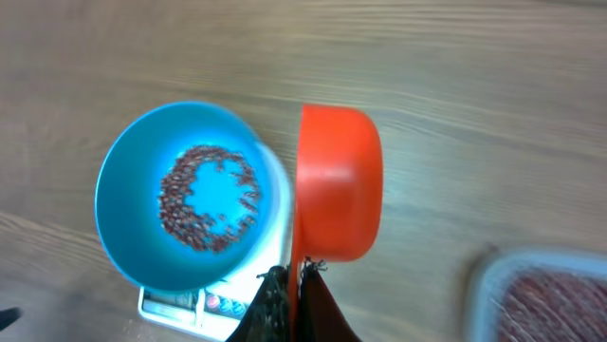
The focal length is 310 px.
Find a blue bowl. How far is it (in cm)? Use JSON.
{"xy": [161, 264], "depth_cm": 29.3}
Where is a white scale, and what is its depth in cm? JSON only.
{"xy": [203, 313], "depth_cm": 33.0}
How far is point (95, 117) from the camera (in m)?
0.410
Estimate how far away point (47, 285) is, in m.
0.385
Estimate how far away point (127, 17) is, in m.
0.426
